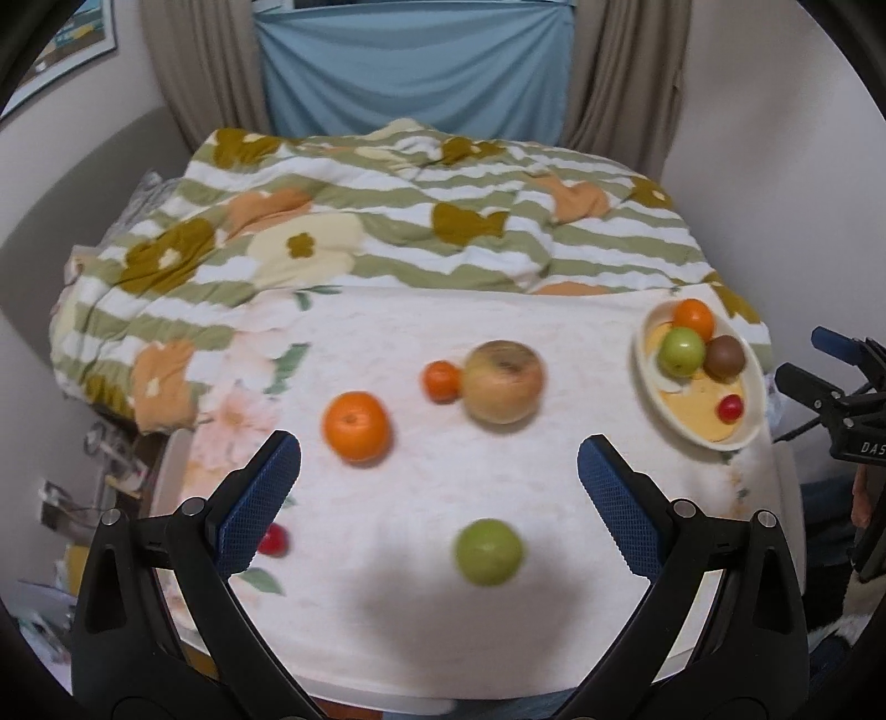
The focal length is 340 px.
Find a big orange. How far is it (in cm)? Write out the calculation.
Location: (355, 421)
Edge pixels: (344, 393), (367, 461)
Size in pixels = √((367 − 344)² + (461 − 393)²) = 72 px
Actual size ≈ 5.8 cm
Distance from the camera = focal length × actual size ÷ size in pixels = 340 × 5.8 ÷ 72 = 27.4 cm
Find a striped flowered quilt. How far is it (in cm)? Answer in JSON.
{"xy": [263, 221], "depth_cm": 75.7}
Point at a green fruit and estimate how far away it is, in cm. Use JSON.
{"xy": [487, 546], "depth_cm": 19.8}
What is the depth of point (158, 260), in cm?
67.7
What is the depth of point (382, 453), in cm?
28.2
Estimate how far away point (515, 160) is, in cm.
96.9
